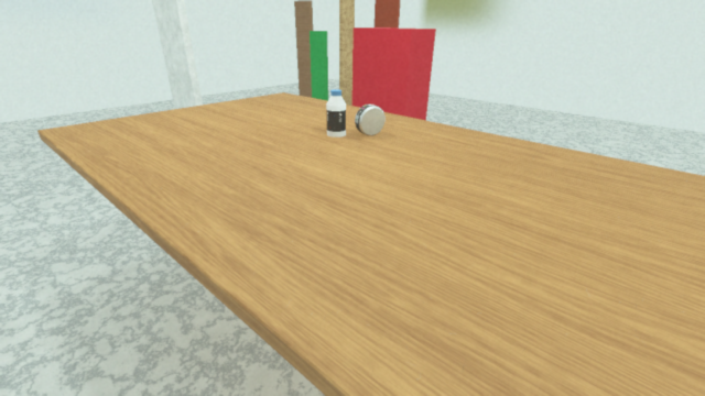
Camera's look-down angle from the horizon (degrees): 27
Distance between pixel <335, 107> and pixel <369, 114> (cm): 9.7
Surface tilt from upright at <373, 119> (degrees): 0
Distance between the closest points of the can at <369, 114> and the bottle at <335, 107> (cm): 2.5
